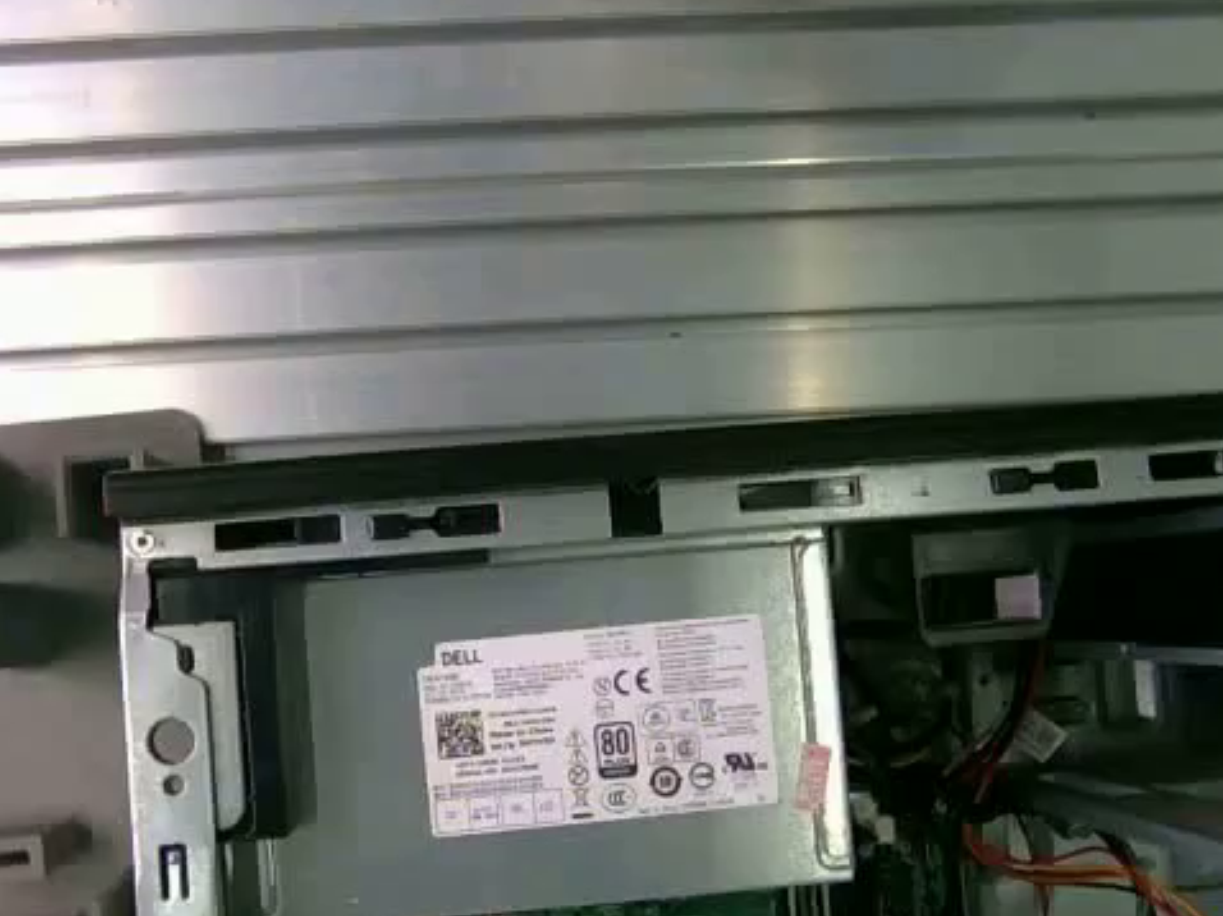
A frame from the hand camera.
is the white sticker near (615, 720) thinner than 6 centimetres across
Write 1 for yes and 0 for no.
Answer:
1
The length of the white sticker near (615, 720) is what in centimetres? Round it. Say it as you would aloud.
Answer:
eight centimetres
distance from camera to the white sticker near (615, 720) in centimetres? Round it. Say it as you would aloud.
Answer:
twenty-two centimetres
